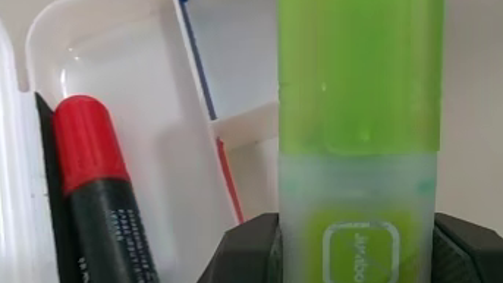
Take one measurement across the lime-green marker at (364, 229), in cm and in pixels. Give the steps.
Physical size ≈ 2.4 cm
Endpoints: (282, 229), (431, 230)
Size in the image = √((431 - 282)² + (230 - 229)²) = 149 px
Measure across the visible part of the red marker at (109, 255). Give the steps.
Physical size ≈ 1.7 cm
Endpoints: (79, 263), (149, 246)
Size in the image = √((149 - 79)² + (263 - 246)²) = 72 px
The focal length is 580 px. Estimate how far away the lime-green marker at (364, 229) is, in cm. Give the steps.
Distance from the camera = focal length × physical size / size in the image = 580 × 2.4 / 149 = 9.3 cm
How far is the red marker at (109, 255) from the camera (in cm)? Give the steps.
Distance from the camera = focal length × physical size / size in the image = 580 × 1.7 / 72 = 13.7 cm
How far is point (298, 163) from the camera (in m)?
0.092
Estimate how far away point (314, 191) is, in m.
0.092
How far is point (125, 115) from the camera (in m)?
0.173
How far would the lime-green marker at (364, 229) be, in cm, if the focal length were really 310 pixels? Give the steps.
Distance from the camera = focal length × physical size / size in the image = 310 × 2.4 / 149 = 5.0 cm
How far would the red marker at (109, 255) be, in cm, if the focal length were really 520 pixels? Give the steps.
Distance from the camera = focal length × physical size / size in the image = 520 × 1.7 / 72 = 12.3 cm
